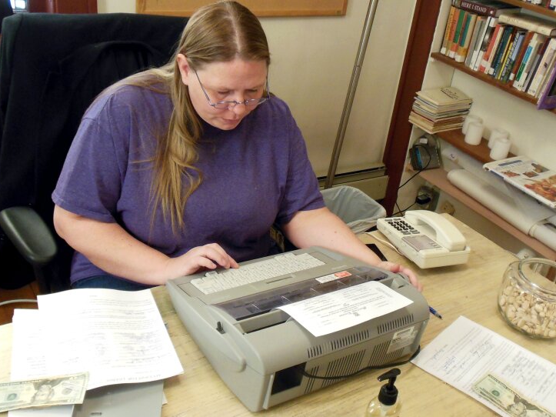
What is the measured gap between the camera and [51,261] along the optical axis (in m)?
1.15

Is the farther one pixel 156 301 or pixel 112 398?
pixel 156 301

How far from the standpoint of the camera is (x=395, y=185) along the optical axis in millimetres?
2987

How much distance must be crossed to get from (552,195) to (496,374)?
1215mm

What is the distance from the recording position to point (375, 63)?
8.83 ft

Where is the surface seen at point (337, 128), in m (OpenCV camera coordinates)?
(0.28, -0.38, 2.78)

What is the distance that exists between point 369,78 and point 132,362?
206 centimetres

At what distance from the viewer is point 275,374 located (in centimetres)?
94

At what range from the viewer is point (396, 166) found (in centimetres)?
295

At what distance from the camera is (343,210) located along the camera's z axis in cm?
224

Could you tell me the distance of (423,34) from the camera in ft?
8.65

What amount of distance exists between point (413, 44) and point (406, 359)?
1926 millimetres

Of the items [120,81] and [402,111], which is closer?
[120,81]

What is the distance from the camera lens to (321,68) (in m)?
2.55

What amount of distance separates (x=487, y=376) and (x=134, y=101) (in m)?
0.92

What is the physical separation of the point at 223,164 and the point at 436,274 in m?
0.57

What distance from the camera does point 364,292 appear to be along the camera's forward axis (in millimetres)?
1069

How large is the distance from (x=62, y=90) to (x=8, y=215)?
1.08 feet

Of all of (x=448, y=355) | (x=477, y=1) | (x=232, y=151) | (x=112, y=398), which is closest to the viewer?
(x=112, y=398)

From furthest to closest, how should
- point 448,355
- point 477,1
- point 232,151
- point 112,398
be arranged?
point 477,1 > point 232,151 > point 448,355 > point 112,398

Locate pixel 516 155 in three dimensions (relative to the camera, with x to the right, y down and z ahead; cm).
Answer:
(101, -22, 246)

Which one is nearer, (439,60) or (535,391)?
(535,391)

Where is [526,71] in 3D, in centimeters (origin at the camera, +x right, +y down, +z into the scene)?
(94, -52, 220)
